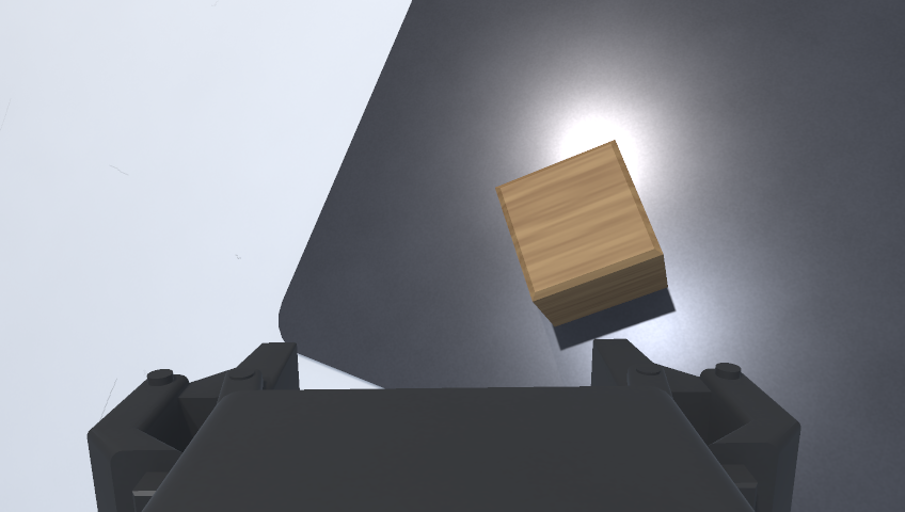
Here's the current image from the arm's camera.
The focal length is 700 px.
What two moves in the plane perpendicular to the gripper's axis would put the TCP in line with the block at (583, 235)? Answer in a sentence.
Aligning the claw with the block at (583, 235) in the gripper frame takes 3.1 cm to the right and 3.3 cm up.
Compute the distance between the fingertips and the spot at (266, 122). Answer in a sentence.
The straight-line distance between the gripper tips and the spot at (266, 122) is 13.0 cm.
What horizontal-and-vertical displacement aligns the gripper with the spot at (659, 289)? Answer in a sentence.
In its own frame, the gripper should go toward the spot at (659, 289) by 5.5 cm to the right and 1.5 cm up.
Estimate the gripper-frame move that brings the fingertips to the spot at (623, 300). Answer in a sentence.
Relative to the gripper's fingertips, the spot at (623, 300) is positioned 4.6 cm to the right, 1.3 cm up and 2.5 cm forward.
How far ahead along the tool axis is the block at (583, 235) from the TCP? Answer in a sentence.
The forward offset of the block at (583, 235) from the gripper's fingertips along the gripper's pointing direction is 1.0 cm.
Along the gripper's forward direction, how far do the fingertips have left to the spot at (659, 289)? Answer in a sentence.
The gripper's remaining advance to be level with the spot at (659, 289) is 2.5 cm.
